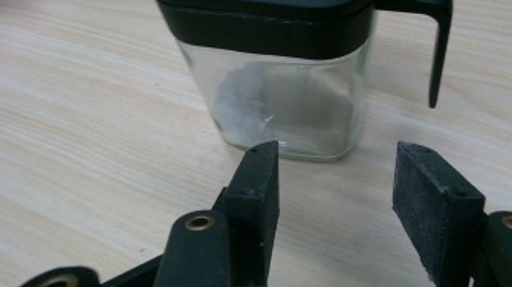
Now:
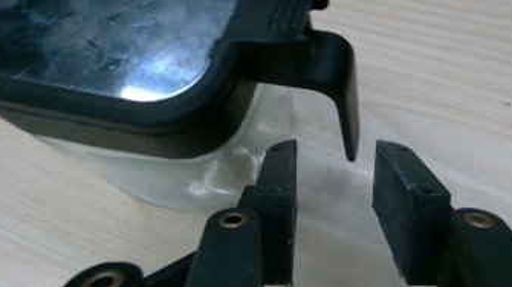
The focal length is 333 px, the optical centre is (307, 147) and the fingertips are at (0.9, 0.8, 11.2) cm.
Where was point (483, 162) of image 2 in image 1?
out of view
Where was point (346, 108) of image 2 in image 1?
[447, 34]
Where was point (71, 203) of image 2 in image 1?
[168, 151]
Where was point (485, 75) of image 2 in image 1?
out of view
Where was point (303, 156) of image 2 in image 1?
[376, 115]
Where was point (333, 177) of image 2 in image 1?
[406, 131]
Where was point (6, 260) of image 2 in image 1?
[114, 195]
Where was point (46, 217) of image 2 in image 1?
[146, 162]
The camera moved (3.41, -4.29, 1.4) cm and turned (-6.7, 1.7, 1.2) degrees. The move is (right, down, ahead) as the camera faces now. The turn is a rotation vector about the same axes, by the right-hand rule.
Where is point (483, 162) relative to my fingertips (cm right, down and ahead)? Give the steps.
Same point in image 1: out of view, so can't triangulate
Depth ≈ 15.6 cm
Right of the camera = (x - centre x) × depth / focal length = (483 - 307) × 15.6 / 333 = 8.2 cm
Down from the camera = (y - centre y) × depth / focal length = (162 - 147) × 15.6 / 333 = 0.7 cm
Offset = (right, down, depth) - fingertips = (8.2, 0.7, 15.6) - (0.9, 0.8, 11.2) = (7.3, -0.1, 4.4) cm
Is that point where the fingertips would close? no
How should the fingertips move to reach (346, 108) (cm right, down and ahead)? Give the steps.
Same point in image 1: (447, 34)
Lens distortion: small
With the camera's turn undone = (447, 34) rotated by (6.7, -1.7, -1.2) degrees = (439, -13)
Shift in y = -13 - 108 = -121 px
Pixels from centre = -13 - 147 = -160 px
Depth = (focal length × move down - pixels from centre × move ahead) / shift = (333 × (-4.29) - (-160) × 1.4) / (-121) = (-1428.57 - (-224)) / (-121) = -1204.57 / (-121) = 10.0 cm
Right of the camera = (x - centre x) × depth / focal length = (346 - 307) × 10.0 / 333 = 1.2 cm
Down from the camera = (y - centre y) × depth / focal length = (108 - 147) × 10.0 / 333 = -1.2 cm
Offset = (right, down, depth) - fingertips = (1.2, -1.2, 10.0) - (0.9, 0.8, 11.2) = (0.3, -2.0, -1.2) cm
Is that point where the fingertips would close? no
